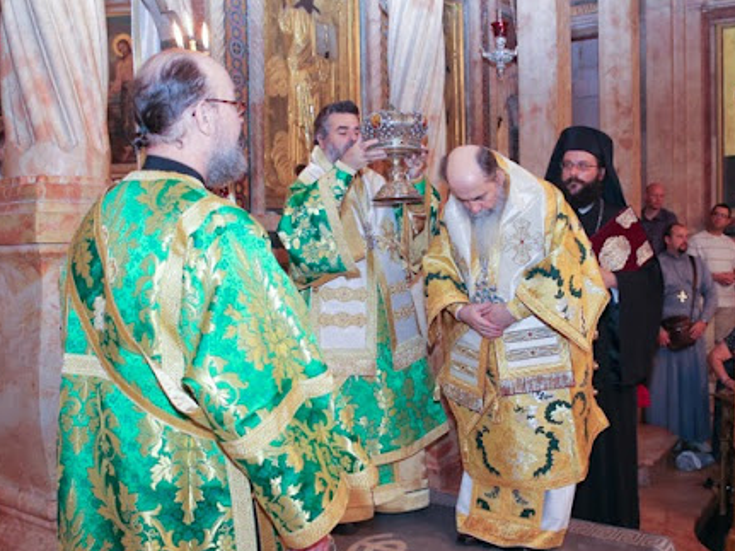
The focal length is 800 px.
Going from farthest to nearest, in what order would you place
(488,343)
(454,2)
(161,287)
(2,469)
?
(454,2) > (488,343) > (2,469) > (161,287)

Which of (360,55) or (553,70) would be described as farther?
(360,55)

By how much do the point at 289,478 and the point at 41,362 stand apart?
48.4 inches

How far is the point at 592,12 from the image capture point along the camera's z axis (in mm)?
12378

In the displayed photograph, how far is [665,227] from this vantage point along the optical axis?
7.06 m

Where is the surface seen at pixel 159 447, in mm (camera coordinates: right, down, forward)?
(-432, 360, 1693)

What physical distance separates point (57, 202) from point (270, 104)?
397cm

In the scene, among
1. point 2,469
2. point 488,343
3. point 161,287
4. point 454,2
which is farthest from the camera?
point 454,2

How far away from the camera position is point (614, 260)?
349 cm

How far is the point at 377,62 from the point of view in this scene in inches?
289

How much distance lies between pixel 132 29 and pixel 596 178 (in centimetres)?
560

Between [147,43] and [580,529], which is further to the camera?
[147,43]

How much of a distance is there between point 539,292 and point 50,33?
1903 millimetres

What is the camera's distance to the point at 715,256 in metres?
8.13

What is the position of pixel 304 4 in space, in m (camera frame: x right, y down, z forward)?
(-0.51, -2.23, 6.66)

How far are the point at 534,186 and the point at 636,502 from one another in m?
1.67

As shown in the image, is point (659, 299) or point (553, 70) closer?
point (659, 299)

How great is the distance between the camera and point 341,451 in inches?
69.4

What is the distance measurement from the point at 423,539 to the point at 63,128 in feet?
6.95

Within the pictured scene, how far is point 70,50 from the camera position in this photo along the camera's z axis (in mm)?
2552

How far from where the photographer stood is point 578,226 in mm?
3245

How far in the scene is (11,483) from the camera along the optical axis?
2687 mm

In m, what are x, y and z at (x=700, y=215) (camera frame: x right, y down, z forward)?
(4.74, -0.85, 11.07)
